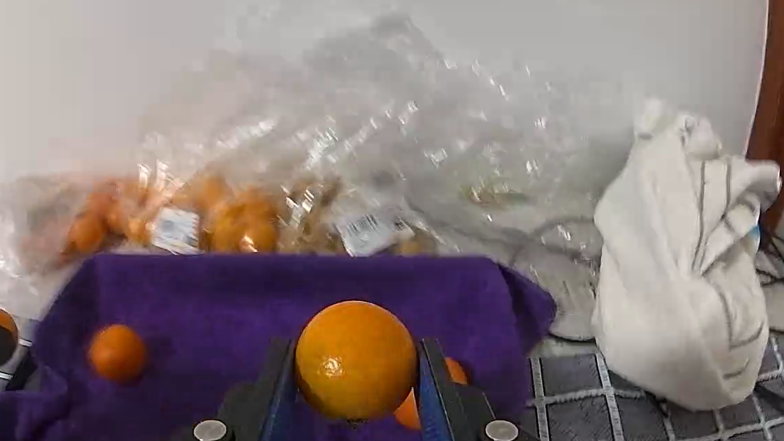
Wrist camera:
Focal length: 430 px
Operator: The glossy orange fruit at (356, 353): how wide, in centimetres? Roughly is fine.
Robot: 3 centimetres.
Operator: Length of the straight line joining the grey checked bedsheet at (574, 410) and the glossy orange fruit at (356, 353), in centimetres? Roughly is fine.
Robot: 17 centimetres.
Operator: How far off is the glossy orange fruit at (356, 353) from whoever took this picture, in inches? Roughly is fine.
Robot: 4 inches.
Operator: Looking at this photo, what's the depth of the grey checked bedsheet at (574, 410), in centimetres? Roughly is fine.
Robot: 21 centimetres.
